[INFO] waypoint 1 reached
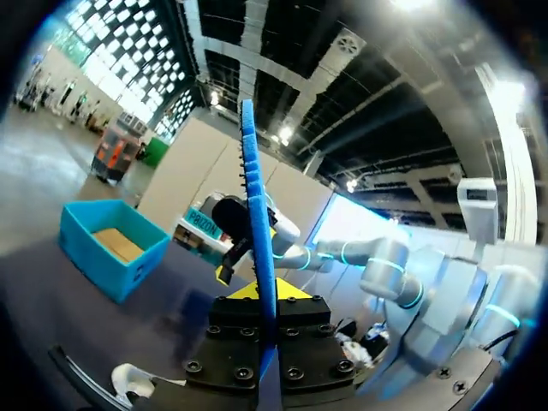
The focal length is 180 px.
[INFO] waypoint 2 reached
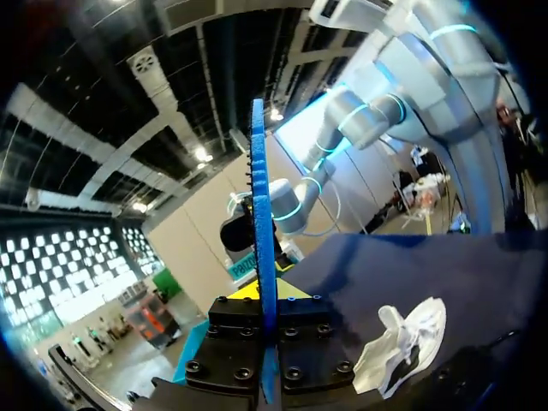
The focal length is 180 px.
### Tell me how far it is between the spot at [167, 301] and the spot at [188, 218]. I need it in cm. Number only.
432

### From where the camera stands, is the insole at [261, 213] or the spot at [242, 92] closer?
insole at [261, 213]

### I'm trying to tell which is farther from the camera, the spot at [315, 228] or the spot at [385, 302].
spot at [315, 228]

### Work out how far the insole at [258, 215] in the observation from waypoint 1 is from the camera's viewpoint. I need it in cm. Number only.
7

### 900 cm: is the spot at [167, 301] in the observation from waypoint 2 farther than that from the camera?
no

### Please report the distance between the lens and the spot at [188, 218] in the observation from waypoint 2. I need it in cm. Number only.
238

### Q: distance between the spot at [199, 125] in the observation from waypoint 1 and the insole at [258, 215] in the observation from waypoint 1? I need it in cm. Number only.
284

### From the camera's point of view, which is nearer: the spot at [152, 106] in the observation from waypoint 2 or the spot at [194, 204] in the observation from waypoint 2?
spot at [194, 204] in the observation from waypoint 2

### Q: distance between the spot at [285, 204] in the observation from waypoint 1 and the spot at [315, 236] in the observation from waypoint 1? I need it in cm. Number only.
57

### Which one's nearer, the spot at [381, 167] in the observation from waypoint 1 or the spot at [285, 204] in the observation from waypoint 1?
spot at [285, 204] in the observation from waypoint 1

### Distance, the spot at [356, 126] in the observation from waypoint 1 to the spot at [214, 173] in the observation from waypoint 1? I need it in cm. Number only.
407

